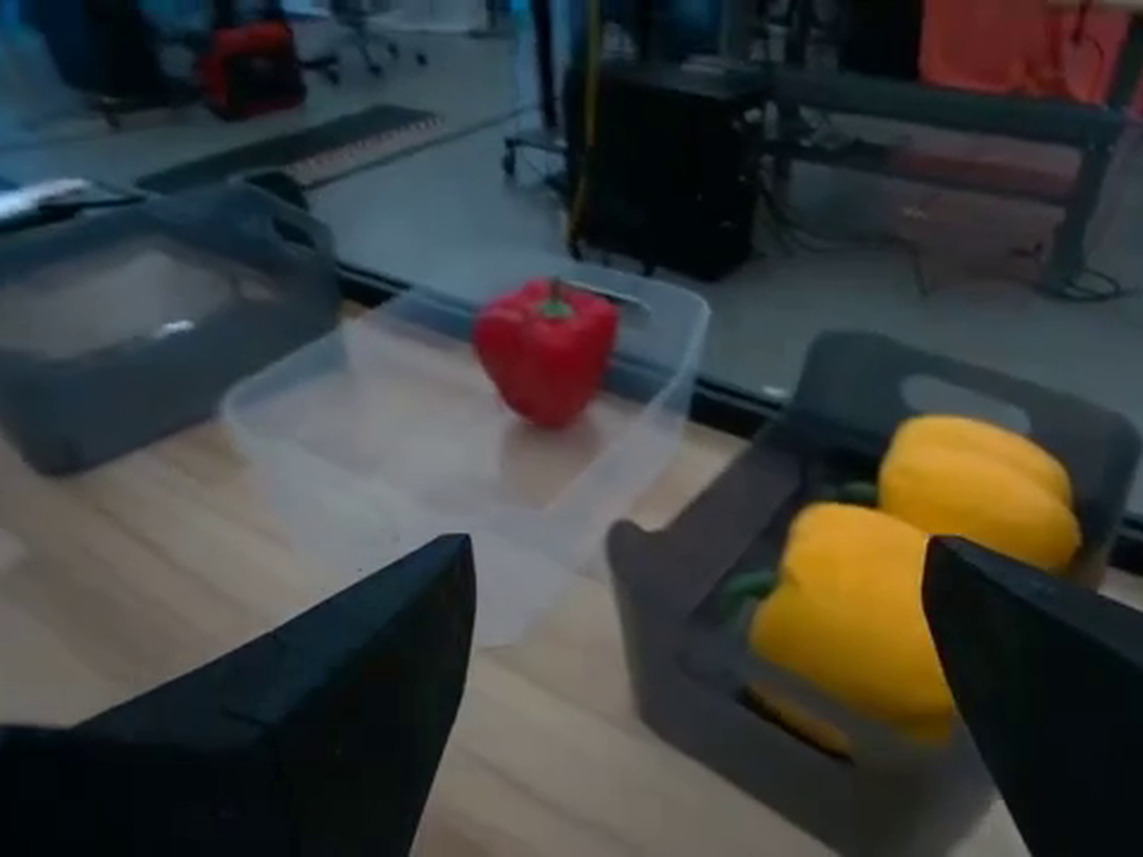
bigger irl out of the dark bin located at (101, 317) and the red pepper located at (546, 329): the dark bin
In this photo, the way the dark bin located at (101, 317) must go, left or right, to reach the red pepper located at (546, 329) is right.
